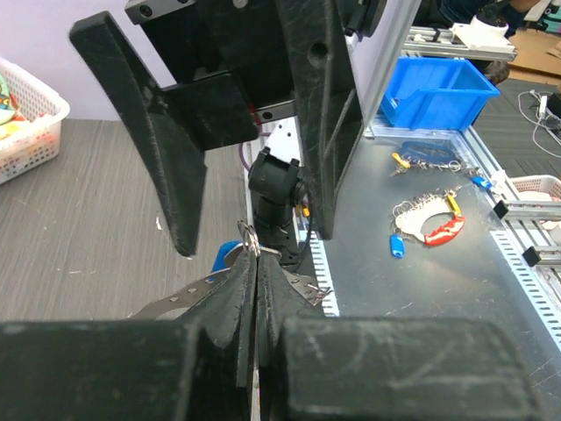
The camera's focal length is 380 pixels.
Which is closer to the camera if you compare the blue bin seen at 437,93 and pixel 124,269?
Pixel 124,269.
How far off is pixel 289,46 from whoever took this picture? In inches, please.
About 6.1 in.
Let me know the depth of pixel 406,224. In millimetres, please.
About 715 mm.
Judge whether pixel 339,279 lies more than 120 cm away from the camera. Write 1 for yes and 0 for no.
0
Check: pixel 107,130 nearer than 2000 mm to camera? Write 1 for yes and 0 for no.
1
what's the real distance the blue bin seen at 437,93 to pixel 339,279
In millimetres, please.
About 516 mm.
